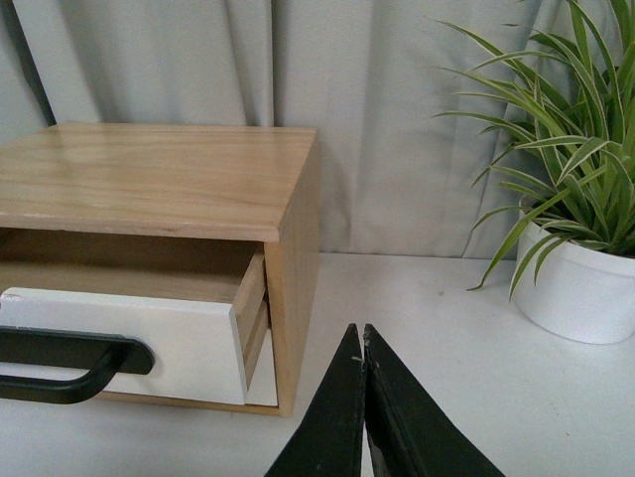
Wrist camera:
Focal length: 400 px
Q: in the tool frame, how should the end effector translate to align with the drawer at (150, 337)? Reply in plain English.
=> To center the drawer at (150, 337) on the tool axis, the gripper moves 10.8 centimetres left and 9.5 centimetres down.
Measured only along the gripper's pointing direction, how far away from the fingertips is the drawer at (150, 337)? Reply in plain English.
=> Only counting the approach direction, the drawer at (150, 337) is forward of the fingertip plane by 9.8 centimetres.
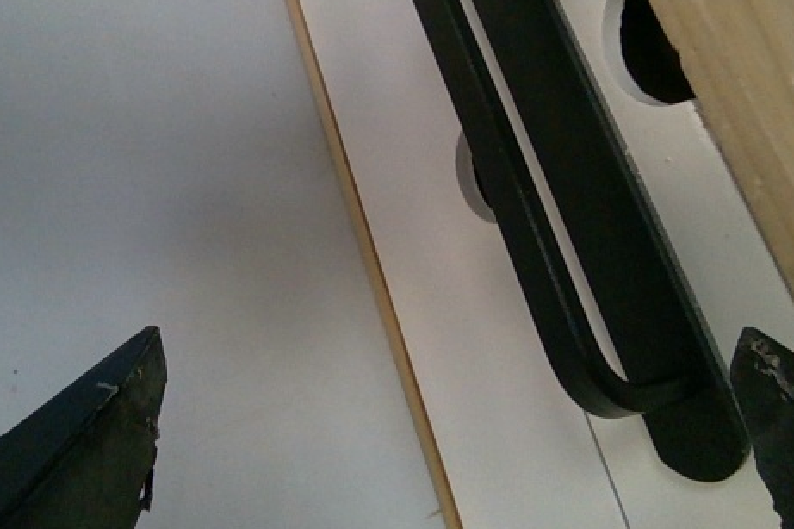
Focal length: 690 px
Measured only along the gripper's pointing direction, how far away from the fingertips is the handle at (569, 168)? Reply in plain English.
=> Only counting the approach direction, the handle at (569, 168) is forward of the fingertip plane by 10.4 centimetres.
